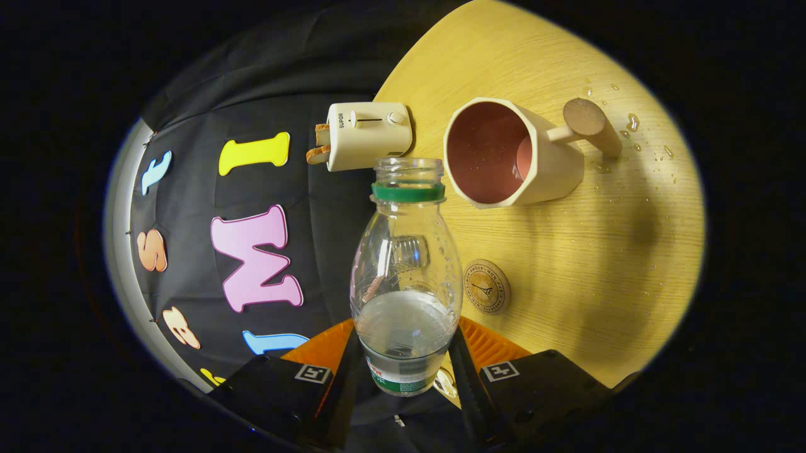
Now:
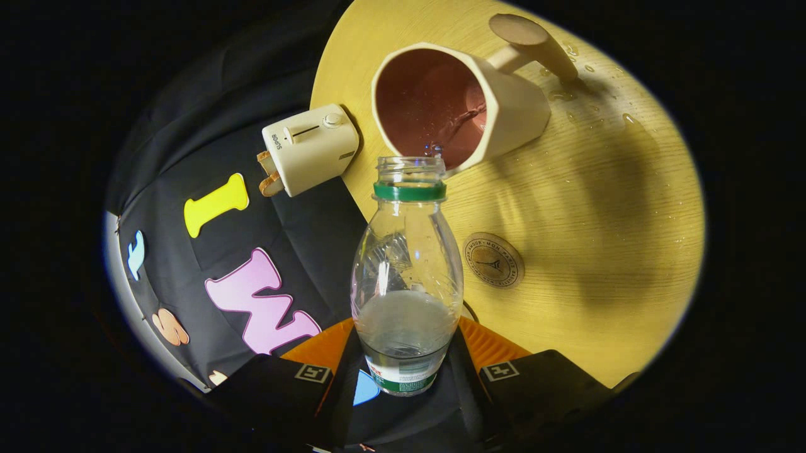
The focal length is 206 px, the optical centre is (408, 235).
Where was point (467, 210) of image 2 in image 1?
[481, 238]
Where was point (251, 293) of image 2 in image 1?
[253, 244]
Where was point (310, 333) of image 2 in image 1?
[292, 300]
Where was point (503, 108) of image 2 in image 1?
[541, 173]
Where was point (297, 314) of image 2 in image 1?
[287, 278]
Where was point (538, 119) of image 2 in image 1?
[568, 183]
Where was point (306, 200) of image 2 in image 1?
[340, 178]
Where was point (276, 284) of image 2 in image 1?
[280, 244]
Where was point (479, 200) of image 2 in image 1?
[495, 233]
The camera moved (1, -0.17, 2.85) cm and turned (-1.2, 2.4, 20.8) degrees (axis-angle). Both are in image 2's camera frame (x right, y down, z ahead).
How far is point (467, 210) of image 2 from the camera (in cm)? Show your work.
Same point in image 1: (481, 238)
Lens distortion: small
Corrected for the turn = (481, 238) rotated by (1.2, -2.4, -20.8) degrees = (467, 210)
Disparity in x = 467 - 467 = 0 px, too small to triangulate
Depth ≈ 25.1 cm
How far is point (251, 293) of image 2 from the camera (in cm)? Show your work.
Same point in image 1: (253, 244)
Lens distortion: too large to triangulate
Depth ≈ 47.6 cm
